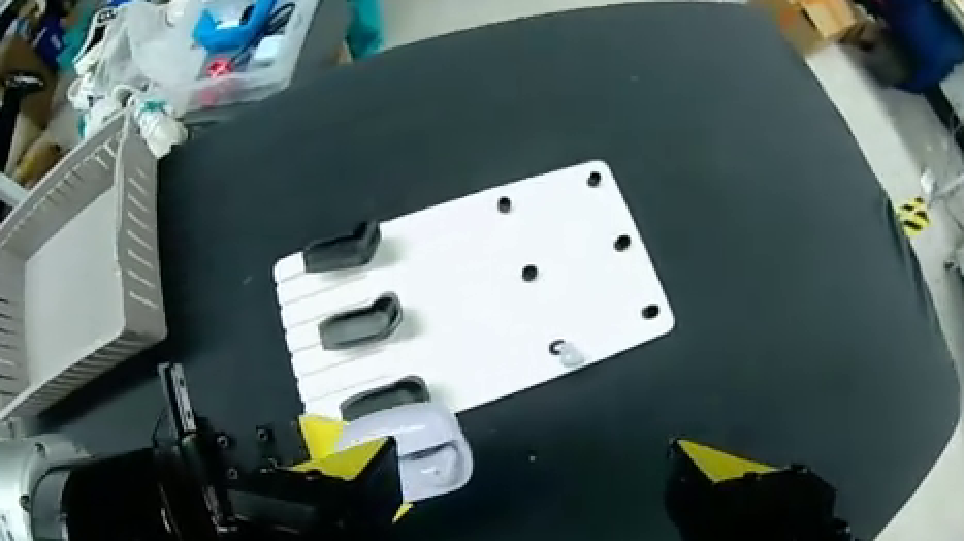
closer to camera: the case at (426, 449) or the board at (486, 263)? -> case
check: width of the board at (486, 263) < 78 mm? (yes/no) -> No.
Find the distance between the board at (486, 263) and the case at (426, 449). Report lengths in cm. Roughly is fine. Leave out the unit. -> 20
